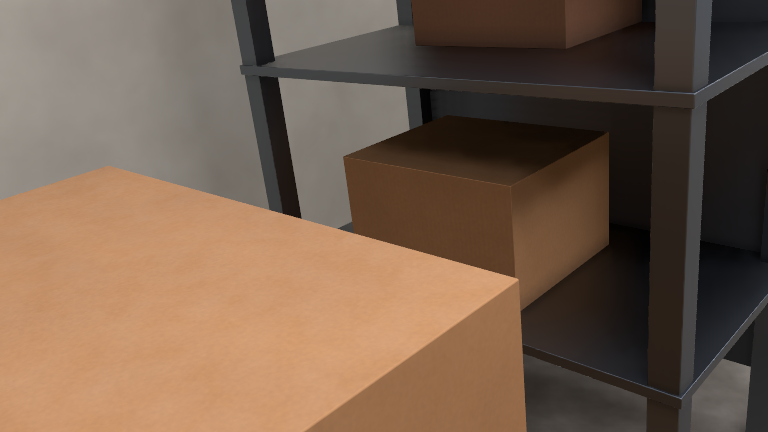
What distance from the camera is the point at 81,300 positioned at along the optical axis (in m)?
0.749

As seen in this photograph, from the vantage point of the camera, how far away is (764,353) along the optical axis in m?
1.466

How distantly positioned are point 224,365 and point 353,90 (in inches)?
80.37

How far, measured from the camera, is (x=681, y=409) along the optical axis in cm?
107.4

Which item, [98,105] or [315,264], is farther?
[98,105]

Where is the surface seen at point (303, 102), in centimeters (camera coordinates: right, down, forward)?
(-26.8, -37.7, 240.6)

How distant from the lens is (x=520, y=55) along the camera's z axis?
4.126 ft

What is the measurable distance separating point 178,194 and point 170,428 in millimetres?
565

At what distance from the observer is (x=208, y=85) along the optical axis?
7.003 feet

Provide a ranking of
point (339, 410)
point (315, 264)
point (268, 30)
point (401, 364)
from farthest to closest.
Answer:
point (268, 30) → point (315, 264) → point (401, 364) → point (339, 410)

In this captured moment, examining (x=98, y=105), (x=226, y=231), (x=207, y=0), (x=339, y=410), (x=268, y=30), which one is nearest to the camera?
(x=339, y=410)

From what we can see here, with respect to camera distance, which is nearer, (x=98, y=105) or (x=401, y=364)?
(x=401, y=364)

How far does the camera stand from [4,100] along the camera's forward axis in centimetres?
173.8

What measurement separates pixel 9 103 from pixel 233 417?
4.956ft

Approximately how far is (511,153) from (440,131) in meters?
0.249

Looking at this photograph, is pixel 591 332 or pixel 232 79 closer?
pixel 591 332

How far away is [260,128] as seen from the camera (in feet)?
5.105

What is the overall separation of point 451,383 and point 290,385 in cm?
15.0

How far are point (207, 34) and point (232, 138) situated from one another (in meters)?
0.318

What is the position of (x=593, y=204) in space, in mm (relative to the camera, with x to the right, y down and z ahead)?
(425, -23, 1468)

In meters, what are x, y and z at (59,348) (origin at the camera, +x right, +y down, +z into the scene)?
(-0.295, 0.121, 0.659)

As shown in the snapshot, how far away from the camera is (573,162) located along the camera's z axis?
1.378m

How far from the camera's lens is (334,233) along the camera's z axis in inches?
33.03
